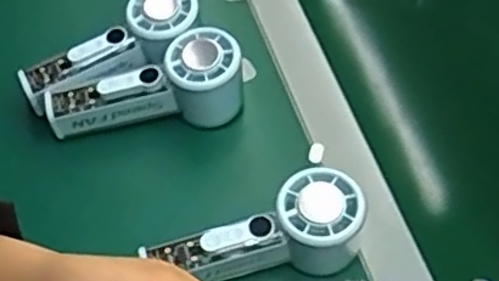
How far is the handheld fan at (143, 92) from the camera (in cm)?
60.1
